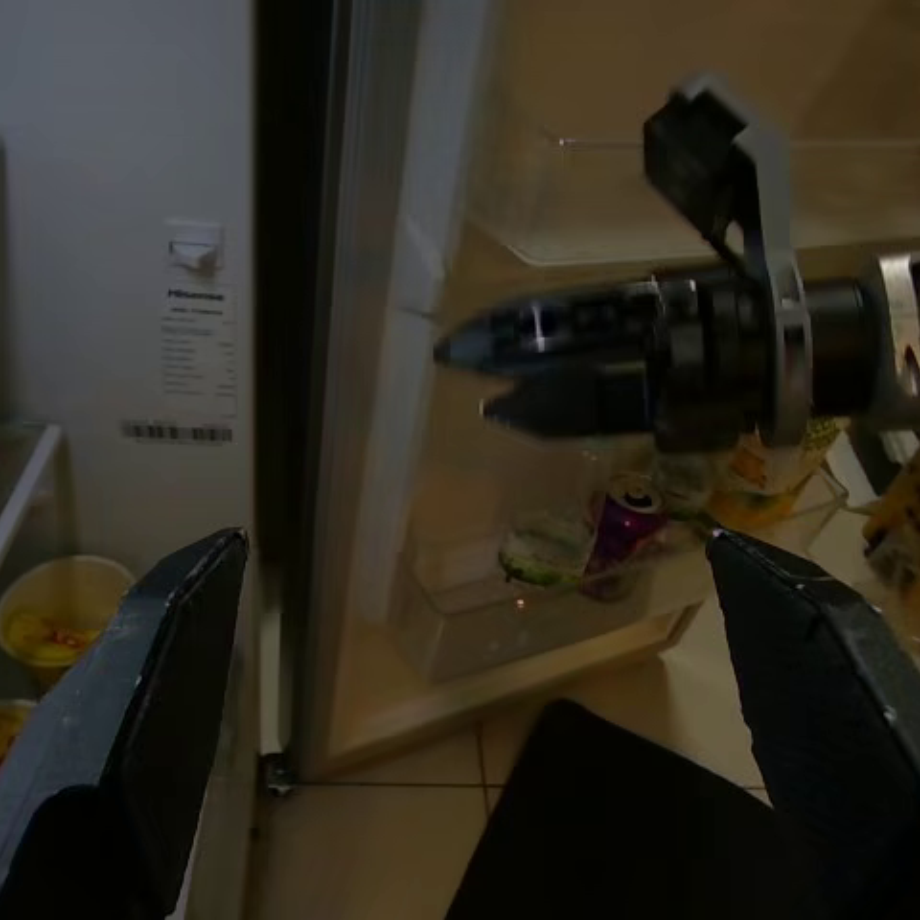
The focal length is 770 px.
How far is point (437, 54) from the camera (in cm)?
35.2
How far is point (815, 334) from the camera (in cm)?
25.1
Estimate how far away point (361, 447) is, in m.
0.518
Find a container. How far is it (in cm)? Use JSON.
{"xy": [52, 612], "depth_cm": 54.3}
